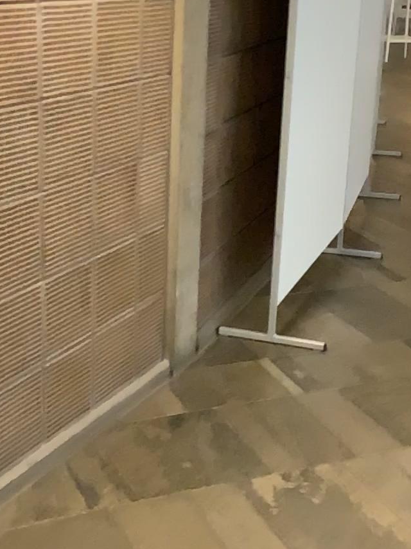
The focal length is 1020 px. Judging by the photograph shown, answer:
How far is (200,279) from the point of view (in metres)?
3.87

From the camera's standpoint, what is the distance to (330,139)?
15.0ft

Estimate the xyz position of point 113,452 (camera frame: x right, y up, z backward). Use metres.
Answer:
(-0.27, -0.53, -3.14)

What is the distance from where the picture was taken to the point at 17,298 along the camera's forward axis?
2.77 m

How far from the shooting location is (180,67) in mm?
3399

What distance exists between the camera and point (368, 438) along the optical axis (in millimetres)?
3263

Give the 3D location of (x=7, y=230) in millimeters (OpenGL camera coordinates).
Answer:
(-512, 115, -2684)

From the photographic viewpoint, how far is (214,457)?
3131 mm

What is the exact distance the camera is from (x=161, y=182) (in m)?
3.39

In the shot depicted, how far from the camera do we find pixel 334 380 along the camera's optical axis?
3.68 metres

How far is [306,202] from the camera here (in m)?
4.47
